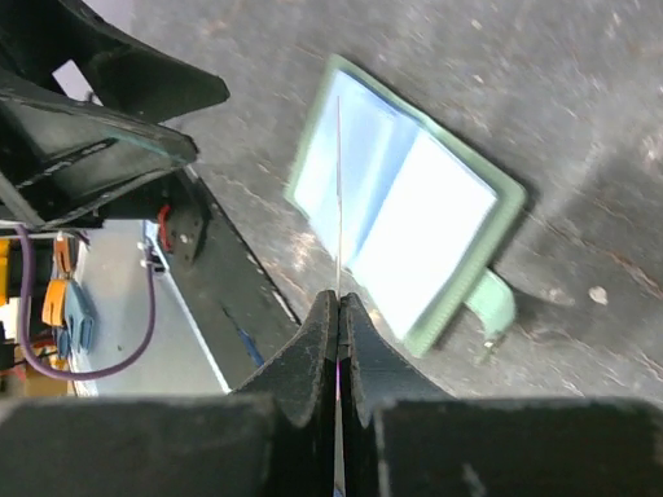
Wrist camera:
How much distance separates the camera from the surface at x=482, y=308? ~24 centimetres
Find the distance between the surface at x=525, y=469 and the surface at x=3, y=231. ~92 centimetres
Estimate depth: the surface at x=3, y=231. ~79 centimetres
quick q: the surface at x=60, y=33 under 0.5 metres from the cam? yep
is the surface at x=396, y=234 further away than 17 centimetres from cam yep
